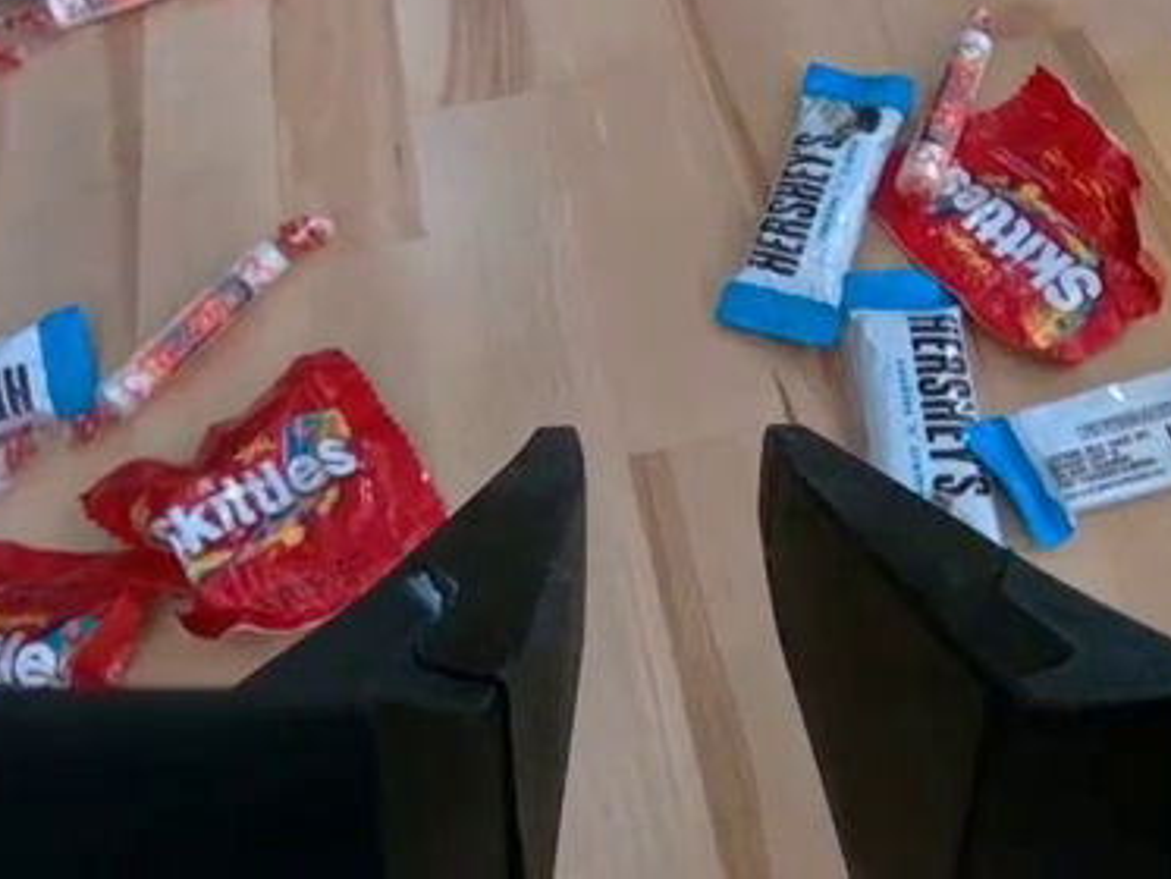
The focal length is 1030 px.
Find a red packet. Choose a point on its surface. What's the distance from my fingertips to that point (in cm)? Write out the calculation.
Where the fingertips would meet: at (696, 481), depth ~ 10.9 cm
Red packet: at (296, 513), depth ~ 25.3 cm
Ahead = object depth - fingertip depth = 25.3 - 10.9 = 14.4 cm
Right of the fingertips ~ -8.5 cm
Down from the fingertips ~ 3.3 cm
Straight-line distance = sqrt(ahead**2 + right**2 + down**2) = sqrt(14.4**2 + (-8.5)**2 + 3.3**2) = 17.0 cm
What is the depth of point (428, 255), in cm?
30.2
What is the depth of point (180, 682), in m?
0.247
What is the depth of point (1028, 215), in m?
0.285
